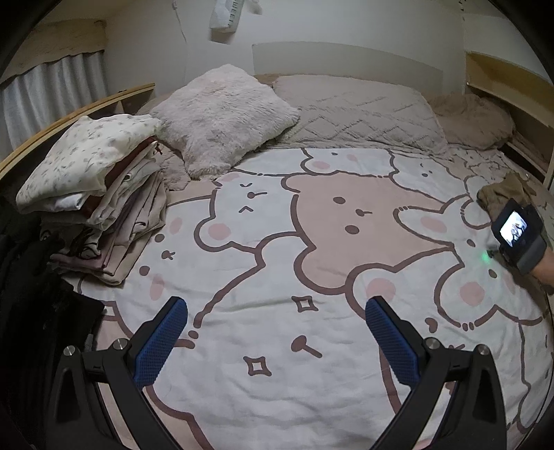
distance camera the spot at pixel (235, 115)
503 mm

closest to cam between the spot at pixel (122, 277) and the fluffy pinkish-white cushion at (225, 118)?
The spot at pixel (122, 277)

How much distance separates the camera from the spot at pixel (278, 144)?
618 mm

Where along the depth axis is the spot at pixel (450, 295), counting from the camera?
219 mm

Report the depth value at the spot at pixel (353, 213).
369 mm

